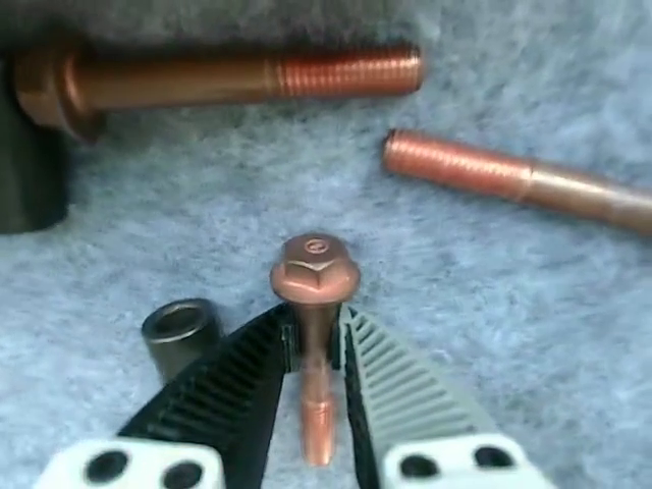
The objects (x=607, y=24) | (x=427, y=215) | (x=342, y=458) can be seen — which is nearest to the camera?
(x=607, y=24)

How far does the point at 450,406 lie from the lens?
0.084m

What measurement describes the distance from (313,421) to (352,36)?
0.306 feet

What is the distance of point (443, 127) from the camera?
8.6 cm

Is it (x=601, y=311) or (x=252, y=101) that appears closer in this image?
(x=252, y=101)

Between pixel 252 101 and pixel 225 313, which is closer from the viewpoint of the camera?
pixel 252 101

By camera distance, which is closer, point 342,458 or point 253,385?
point 253,385

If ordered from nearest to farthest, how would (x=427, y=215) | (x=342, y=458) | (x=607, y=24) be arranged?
(x=607, y=24)
(x=427, y=215)
(x=342, y=458)

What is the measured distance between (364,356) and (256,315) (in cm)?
3.0

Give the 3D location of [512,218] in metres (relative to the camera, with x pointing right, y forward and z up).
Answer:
(0.040, 0.095, 0.004)

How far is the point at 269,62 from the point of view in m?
0.076

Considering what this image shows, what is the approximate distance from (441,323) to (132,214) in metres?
0.075

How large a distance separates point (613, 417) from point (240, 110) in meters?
0.125

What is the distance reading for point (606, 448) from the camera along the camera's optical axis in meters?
0.133

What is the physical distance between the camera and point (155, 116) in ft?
0.285

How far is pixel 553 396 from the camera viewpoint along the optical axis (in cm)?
12.2

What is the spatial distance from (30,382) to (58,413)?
0.53 inches

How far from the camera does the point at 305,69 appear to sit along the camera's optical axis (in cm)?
7.7

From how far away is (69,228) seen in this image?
4.03 inches

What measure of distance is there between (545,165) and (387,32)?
1.50 inches

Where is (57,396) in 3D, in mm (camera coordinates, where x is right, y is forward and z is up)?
(-75, 133, -45)

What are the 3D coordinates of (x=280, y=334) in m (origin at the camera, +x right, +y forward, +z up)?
(-0.009, 0.108, -0.022)

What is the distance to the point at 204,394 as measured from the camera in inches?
3.50
